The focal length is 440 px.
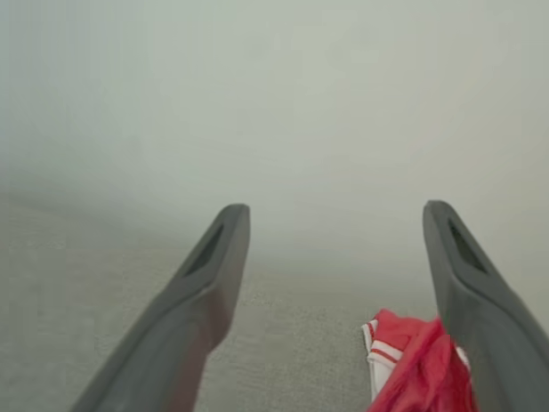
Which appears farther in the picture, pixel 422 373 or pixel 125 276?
pixel 125 276

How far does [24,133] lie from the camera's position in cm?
50.1

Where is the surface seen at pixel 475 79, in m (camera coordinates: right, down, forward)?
(0.176, -0.112, 0.361)

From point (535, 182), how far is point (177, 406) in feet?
1.366

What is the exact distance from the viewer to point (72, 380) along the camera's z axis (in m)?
0.249

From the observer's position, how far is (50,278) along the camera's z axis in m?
0.313

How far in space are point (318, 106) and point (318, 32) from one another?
65 mm

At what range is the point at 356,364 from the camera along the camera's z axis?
11.22 inches

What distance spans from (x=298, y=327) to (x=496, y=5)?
29.9 centimetres

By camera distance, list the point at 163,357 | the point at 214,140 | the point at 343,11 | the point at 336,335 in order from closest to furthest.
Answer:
the point at 163,357 → the point at 336,335 → the point at 343,11 → the point at 214,140

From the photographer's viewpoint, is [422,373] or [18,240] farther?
[18,240]

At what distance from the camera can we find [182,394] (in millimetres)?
75

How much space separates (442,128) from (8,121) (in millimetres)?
442

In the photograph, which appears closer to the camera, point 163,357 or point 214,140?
point 163,357

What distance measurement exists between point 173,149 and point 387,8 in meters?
0.249

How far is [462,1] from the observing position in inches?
13.25

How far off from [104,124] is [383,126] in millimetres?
280

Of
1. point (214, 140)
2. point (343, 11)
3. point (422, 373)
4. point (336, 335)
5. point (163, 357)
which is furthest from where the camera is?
point (214, 140)

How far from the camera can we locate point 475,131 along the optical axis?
1.249 ft

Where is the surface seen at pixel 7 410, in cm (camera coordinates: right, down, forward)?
(-12.8, 9.9, 23.1)

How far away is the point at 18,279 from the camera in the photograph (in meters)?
0.309

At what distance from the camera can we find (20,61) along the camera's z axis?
0.463 meters

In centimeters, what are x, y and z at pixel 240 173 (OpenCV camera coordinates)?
(-3.4, -3.4, 46.2)
